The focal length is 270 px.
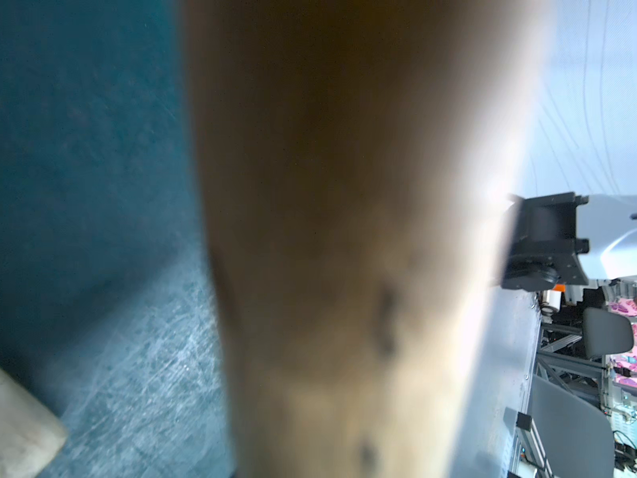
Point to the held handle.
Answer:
(344, 249)

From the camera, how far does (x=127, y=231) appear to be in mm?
143

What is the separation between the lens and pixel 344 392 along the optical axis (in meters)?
0.071

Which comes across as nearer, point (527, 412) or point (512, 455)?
point (512, 455)

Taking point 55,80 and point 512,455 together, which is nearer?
point 55,80

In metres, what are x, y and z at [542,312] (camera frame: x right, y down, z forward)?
(0.636, 0.194, 0.728)

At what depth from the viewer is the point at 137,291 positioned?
0.145 m

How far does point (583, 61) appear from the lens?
0.366m

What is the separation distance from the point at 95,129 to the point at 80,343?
0.314 feet

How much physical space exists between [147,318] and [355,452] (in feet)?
0.431

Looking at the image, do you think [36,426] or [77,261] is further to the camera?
[77,261]

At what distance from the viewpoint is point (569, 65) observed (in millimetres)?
375

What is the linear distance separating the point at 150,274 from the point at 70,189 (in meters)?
0.050

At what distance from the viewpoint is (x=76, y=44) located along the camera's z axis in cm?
13.0

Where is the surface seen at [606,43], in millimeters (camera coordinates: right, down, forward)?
(403, -255, 347)

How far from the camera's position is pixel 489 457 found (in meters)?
0.455

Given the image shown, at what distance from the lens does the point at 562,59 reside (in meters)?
0.373

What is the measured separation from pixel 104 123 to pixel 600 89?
605mm
